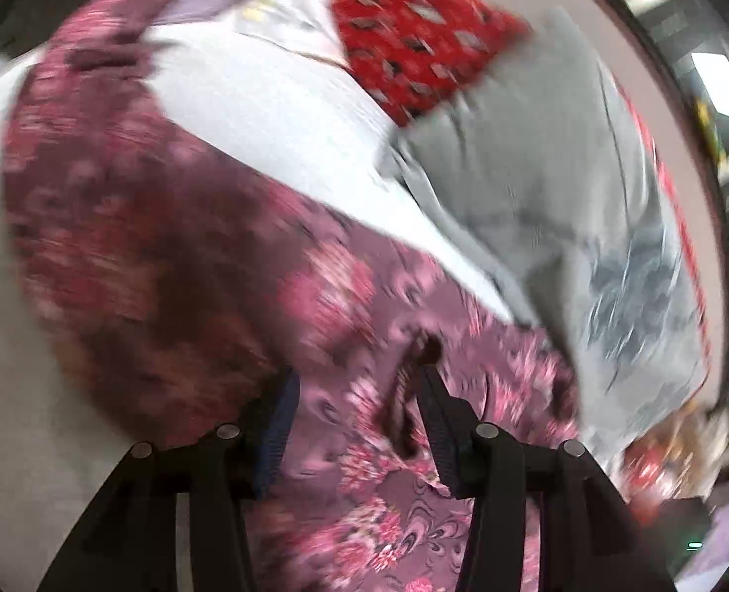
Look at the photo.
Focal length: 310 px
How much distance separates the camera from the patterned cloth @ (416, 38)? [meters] approx. 0.29 m
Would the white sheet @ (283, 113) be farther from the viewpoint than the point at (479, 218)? nope
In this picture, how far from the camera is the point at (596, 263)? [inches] approx. 10 in
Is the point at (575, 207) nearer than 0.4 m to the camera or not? yep
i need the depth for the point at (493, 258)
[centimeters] approx. 29 cm
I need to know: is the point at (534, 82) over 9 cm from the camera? yep
